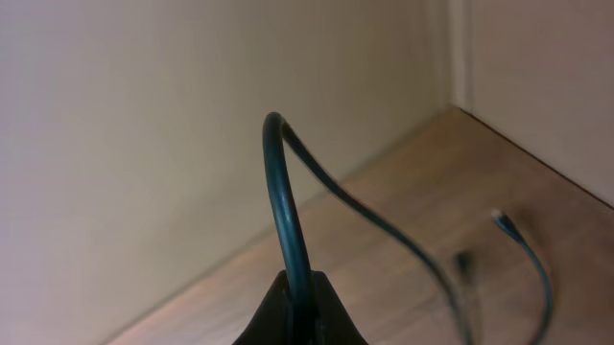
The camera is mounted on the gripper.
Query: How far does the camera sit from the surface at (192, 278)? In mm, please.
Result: The surface at (192, 278) sits 581 millimetres from the camera.
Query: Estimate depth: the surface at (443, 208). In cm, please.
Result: From the viewpoint of this photo, the surface at (443, 208) is 46.1 centimetres away.
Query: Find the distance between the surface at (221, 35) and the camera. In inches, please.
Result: The range from the camera to the surface at (221, 35) is 13.1 inches.
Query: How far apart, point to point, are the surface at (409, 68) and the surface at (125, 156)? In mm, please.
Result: The direct distance between the surface at (409, 68) and the surface at (125, 156) works out to 409 millimetres.
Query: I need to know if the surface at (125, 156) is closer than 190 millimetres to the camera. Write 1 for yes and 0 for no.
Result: 0
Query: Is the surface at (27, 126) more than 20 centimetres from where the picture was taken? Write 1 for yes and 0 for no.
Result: 1
